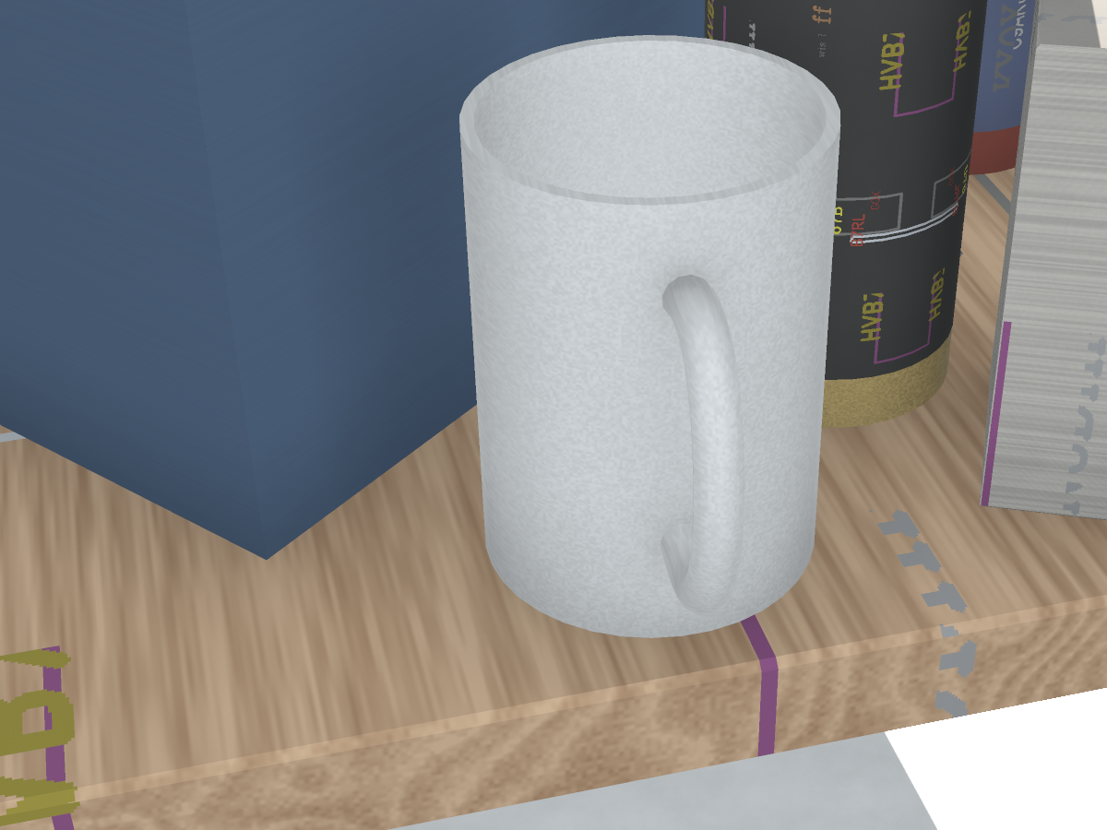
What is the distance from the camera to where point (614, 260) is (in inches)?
14.87

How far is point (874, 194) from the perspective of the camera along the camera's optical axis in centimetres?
45.9

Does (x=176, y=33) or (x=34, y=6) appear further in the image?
(x=34, y=6)

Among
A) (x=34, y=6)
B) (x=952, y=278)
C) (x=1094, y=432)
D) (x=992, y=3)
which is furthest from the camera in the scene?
(x=992, y=3)

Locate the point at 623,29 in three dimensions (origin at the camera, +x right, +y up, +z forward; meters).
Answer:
(0.018, 0.102, 0.508)

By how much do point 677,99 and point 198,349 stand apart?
0.403 ft

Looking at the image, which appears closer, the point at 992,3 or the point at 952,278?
the point at 952,278

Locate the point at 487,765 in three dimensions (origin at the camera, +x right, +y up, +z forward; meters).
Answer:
(-0.014, -0.077, 0.422)

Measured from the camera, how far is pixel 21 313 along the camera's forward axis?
47.5 cm

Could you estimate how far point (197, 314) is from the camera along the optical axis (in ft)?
1.404

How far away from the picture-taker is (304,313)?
44.1 cm

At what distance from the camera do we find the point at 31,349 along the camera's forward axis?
0.480 m

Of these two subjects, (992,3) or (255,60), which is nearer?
(255,60)

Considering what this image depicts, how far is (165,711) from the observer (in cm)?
41.8

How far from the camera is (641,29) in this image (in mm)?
515

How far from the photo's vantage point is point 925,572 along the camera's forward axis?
0.449 m

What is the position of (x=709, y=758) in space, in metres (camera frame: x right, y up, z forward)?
(0.036, -0.078, 0.437)

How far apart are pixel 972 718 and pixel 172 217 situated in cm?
123.3

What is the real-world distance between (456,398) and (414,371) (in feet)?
0.074

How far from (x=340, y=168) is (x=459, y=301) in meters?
0.066

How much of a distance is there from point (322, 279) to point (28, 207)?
7.2 cm

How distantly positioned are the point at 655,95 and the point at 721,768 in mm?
1124

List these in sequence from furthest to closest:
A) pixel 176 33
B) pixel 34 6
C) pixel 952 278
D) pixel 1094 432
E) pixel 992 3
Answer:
1. pixel 992 3
2. pixel 952 278
3. pixel 1094 432
4. pixel 34 6
5. pixel 176 33
